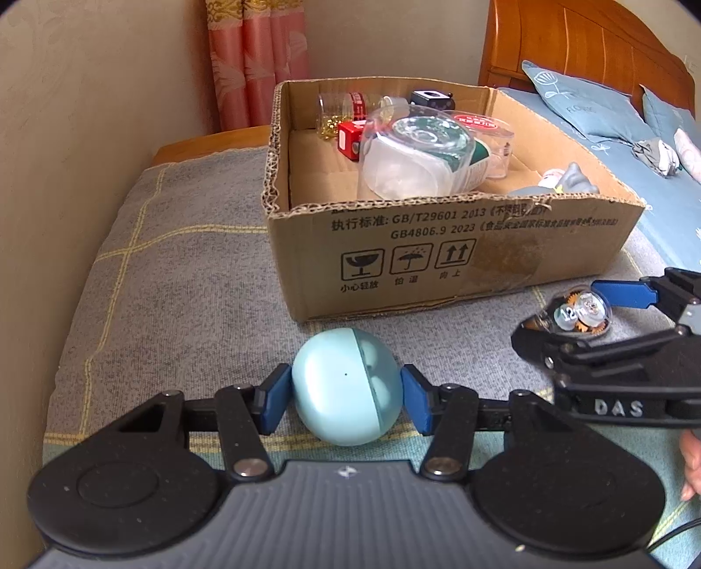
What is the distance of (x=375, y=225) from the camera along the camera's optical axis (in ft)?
0.44

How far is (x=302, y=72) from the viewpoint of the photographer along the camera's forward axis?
806 millimetres

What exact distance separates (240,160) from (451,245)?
0.782ft

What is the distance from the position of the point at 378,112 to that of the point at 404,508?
0.30m

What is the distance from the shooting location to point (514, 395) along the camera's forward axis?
92mm

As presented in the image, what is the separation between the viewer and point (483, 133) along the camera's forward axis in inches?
9.17

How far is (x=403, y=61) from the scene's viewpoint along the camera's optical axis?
3.419 ft

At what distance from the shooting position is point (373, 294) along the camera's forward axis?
17.0 centimetres

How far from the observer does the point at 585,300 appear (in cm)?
18.1

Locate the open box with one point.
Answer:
[438,263]

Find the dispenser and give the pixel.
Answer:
(578, 313)

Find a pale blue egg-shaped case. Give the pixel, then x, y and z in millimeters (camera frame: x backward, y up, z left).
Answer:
(338, 385), at (-130, -37, 4)

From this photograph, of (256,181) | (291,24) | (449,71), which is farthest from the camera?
(449,71)

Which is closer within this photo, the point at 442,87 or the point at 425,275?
the point at 425,275

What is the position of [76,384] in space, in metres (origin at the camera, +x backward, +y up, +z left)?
(-0.149, -0.057, 0.172)

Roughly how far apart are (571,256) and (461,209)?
0.11 meters

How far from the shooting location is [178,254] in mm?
211

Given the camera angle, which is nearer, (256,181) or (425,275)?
(425,275)

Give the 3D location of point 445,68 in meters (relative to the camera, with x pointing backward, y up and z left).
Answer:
(-1.067, 0.931, -0.408)

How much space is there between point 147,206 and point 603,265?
1.276 feet
